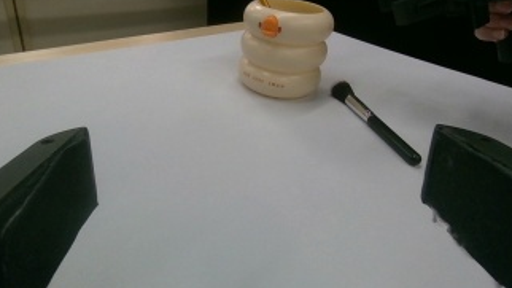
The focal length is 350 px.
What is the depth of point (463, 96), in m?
0.460
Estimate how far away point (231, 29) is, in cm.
70.2
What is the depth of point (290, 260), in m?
0.212
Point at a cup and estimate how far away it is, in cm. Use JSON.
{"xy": [290, 26], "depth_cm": 35.6}
